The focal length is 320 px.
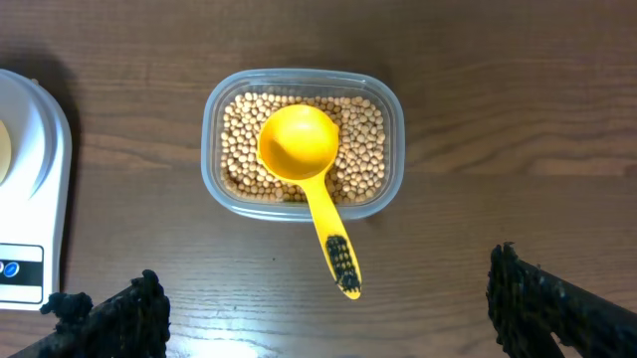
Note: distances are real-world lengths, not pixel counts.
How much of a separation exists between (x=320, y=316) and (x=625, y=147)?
37.7 centimetres

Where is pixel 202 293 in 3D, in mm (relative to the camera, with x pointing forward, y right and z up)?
(317, -111, -115)

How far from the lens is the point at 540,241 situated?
0.336 meters

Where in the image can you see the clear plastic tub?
[394,139]

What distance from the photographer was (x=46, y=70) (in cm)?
32.7

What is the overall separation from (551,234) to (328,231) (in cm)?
25.7

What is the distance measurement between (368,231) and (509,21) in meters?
0.280

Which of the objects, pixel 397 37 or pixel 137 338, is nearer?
pixel 137 338

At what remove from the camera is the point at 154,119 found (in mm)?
326

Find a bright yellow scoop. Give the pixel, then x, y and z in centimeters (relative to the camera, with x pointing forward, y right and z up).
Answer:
(298, 144), at (26.9, -1.4, 2.7)

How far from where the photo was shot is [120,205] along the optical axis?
32.1 centimetres

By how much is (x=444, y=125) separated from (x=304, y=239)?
7.45 inches

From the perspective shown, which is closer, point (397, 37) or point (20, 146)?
point (20, 146)

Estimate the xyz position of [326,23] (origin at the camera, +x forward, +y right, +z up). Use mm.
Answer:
(340, 12, 163)

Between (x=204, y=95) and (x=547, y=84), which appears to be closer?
(x=204, y=95)

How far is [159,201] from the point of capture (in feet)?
1.056

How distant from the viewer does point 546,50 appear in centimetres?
35.5

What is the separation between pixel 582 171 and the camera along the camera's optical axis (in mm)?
345

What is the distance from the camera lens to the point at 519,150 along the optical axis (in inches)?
13.51
